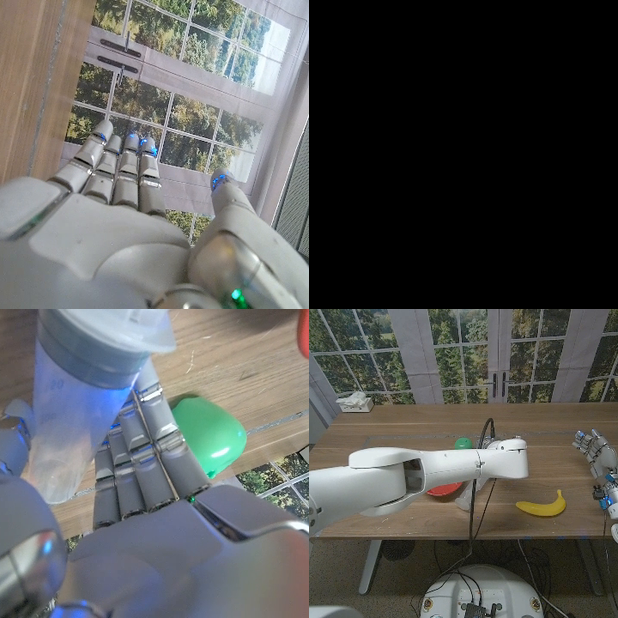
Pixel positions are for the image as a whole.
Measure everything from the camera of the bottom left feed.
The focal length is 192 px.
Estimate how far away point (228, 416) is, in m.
0.168
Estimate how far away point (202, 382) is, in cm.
17.4
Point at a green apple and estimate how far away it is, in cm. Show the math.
Location: (210, 436)
Opposite edges: (191, 397), (232, 462)
Size in the image = √((232 - 191)² + (462 - 397)²) = 77 px
True size ≈ 6.6 cm
Distance = focal length · true size / size in the image = 192 · 6.6 / 77 = 16.5 cm
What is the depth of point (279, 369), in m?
0.202
